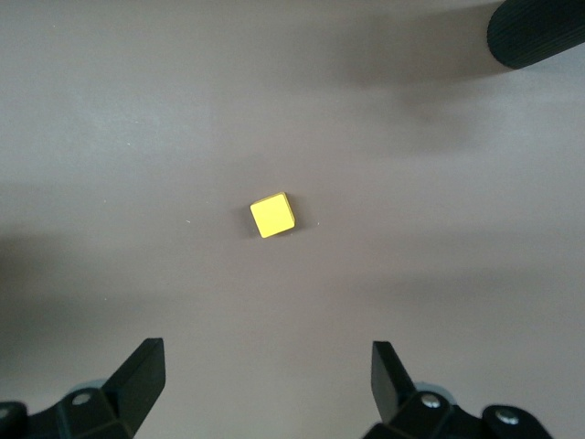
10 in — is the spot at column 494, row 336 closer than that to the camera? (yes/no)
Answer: No.
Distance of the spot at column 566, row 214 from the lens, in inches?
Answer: 21.1
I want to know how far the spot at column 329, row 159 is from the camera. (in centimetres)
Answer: 52.6
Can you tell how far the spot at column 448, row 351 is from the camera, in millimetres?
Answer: 575
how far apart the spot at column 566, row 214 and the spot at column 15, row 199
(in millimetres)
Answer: 846
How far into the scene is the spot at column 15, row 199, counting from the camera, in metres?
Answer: 0.538
